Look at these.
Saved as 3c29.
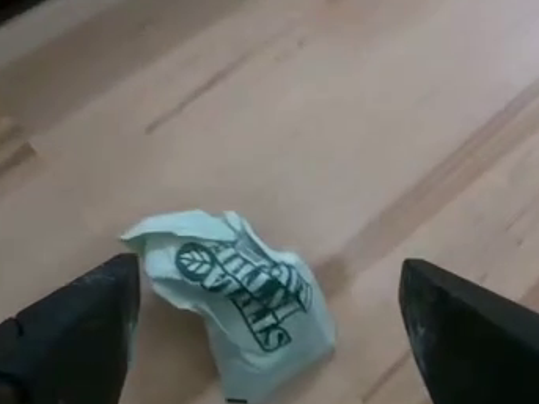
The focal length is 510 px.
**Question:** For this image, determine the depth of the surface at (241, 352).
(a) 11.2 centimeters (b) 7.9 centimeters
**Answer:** a

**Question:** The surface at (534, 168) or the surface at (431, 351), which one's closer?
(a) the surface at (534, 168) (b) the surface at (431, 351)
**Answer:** b

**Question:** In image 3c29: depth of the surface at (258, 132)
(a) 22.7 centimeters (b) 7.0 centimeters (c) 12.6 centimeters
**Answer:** c

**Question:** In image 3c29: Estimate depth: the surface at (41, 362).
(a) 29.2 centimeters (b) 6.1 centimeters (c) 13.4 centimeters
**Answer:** b

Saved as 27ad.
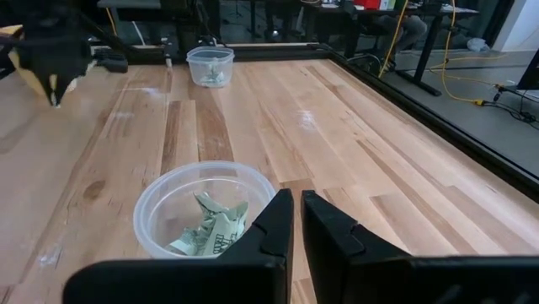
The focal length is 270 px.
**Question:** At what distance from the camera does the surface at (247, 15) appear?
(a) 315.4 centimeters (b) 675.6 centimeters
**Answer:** a

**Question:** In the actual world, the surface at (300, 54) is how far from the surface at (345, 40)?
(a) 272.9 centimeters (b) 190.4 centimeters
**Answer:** b

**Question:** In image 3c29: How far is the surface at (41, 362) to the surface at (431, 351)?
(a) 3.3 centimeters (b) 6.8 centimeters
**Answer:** b

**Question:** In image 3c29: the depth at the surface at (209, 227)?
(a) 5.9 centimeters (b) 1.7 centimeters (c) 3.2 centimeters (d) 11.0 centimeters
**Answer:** d

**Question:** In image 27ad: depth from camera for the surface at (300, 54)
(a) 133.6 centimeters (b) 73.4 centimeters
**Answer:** b

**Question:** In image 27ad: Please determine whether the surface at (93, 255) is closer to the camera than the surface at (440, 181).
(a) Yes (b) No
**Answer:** a

